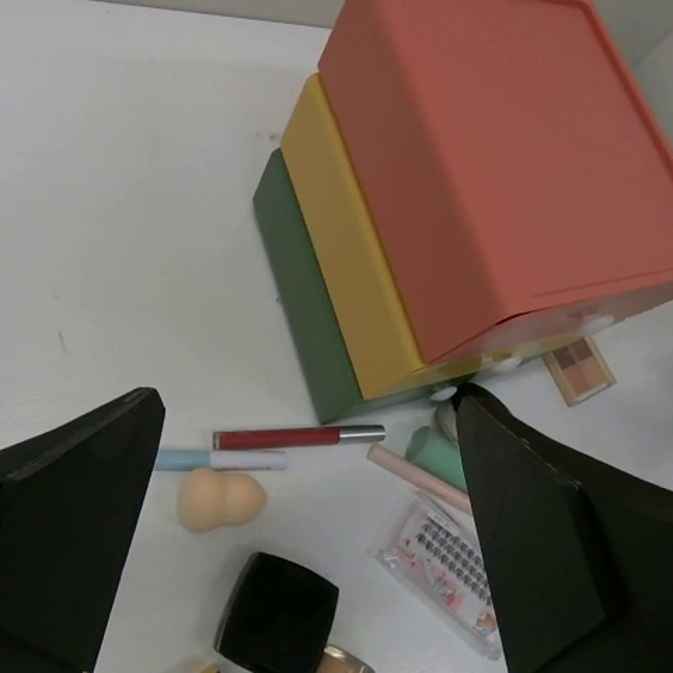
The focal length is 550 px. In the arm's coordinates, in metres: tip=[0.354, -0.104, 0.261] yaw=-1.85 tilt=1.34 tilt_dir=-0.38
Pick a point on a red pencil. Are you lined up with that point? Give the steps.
Red pencil: pixel (297, 438)
Spot straight below the gripper: (178, 510)
Gap right in the picture ≈ 0.080 m
Gap up in the picture ≈ 0.057 m
Picture right, in the arm's axes = (cos(yaw), sin(yaw)) = (cos(-1.85), sin(-1.85)) = (-0.276, -0.961)
Picture up, in the arm's axes = (-sin(yaw), cos(yaw)) = (0.961, -0.276)
Move = gap right × picture right + gap up × picture up = 0.080 × (-0.276, -0.961) + 0.057 × (0.961, -0.276) = (0.033, -0.093) m
Target = tip + move = (0.354, -0.104) + (0.033, -0.093) = (0.387, -0.197) m
Distance to move = √(0.033² + (-0.093)²) = 0.099 m
Lined up (within 0.02 m)? 0.099 ≥ 0.02, so no
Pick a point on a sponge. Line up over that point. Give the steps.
Sponge: pixel (218, 498)
Spot straight below the gripper: (178, 510)
Gap right in the picture ≈ 0.021 m
Gap up in the picture ≈ 0.007 m
Picture right, in the arm's axes = (cos(yaw), sin(yaw)) = (cos(-1.85), sin(-1.85)) = (-0.276, -0.961)
Picture up, in the arm's axes = (-sin(yaw), cos(yaw)) = (0.961, -0.276)
Move = gap right × picture right + gap up × picture up = 0.021 × (-0.276, -0.961) + 0.007 × (0.961, -0.276) = (0.001, -0.022) m
Target = tip + move = (0.354, -0.104) + (0.001, -0.022) = (0.355, -0.126) m
Distance to move = √(0.001² + (-0.022)²) = 0.022 m
Lined up before moving (within 0.02 m)? 0.022 ≥ 0.02, so no
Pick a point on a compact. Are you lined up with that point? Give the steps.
Compact: pixel (278, 613)
Spot straight below the gripper: (178, 510)
Gap right in the picture ≈ 0.068 m
Gap up in the picture ≈ -0.057 m
Picture right, in the arm's axes = (cos(yaw), sin(yaw)) = (cos(-1.85), sin(-1.85)) = (-0.276, -0.961)
Picture up, in the arm's axes = (-sin(yaw), cos(yaw)) = (0.961, -0.276)
Move = gap right × picture right + gap up × picture up = 0.068 × (-0.276, -0.961) + (-0.057) × (0.961, -0.276) = (-0.074, -0.050) m
Target = tip + move = (0.354, -0.104) + (-0.074, -0.050) = (0.280, -0.154) m
Distance to move = √((-0.074)² + (-0.050)²) = 0.089 m
Lined up (within 0.02 m)? 0.089 ≥ 0.02, so no
